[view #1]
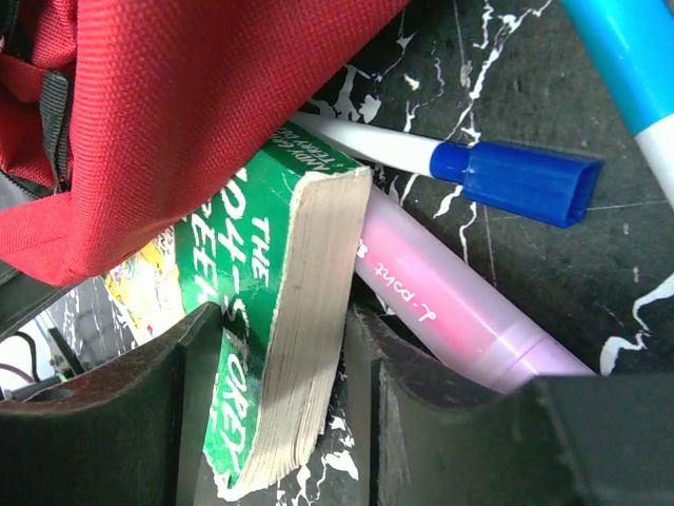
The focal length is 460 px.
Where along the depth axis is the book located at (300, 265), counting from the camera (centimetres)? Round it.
I'd estimate 12 cm.
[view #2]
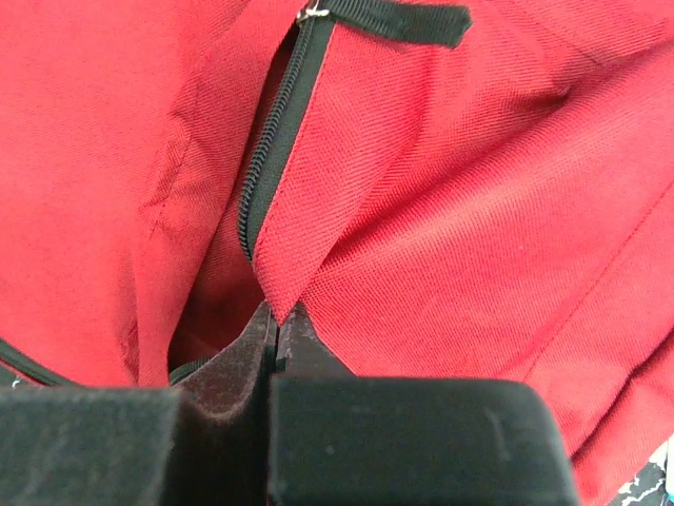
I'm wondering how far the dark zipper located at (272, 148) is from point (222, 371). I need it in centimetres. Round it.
Looks like 7 cm.
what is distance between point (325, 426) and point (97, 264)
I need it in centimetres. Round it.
It comes to 22 cm.
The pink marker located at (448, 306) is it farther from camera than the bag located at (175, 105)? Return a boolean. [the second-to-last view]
True
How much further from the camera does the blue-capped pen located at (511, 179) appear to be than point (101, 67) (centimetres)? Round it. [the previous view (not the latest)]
My estimate is 2 cm.
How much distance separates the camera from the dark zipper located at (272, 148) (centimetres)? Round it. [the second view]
Approximately 13 cm.
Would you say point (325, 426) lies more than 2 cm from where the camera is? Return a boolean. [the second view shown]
True
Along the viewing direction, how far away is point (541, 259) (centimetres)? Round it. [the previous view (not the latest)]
Estimated at 11 cm.
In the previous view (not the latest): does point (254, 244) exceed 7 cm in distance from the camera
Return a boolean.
True
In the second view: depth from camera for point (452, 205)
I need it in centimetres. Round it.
16 cm or so.
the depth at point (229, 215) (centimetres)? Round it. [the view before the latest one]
Maybe 13 cm.
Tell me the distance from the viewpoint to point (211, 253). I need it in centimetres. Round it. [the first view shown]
I'd estimate 14 cm.
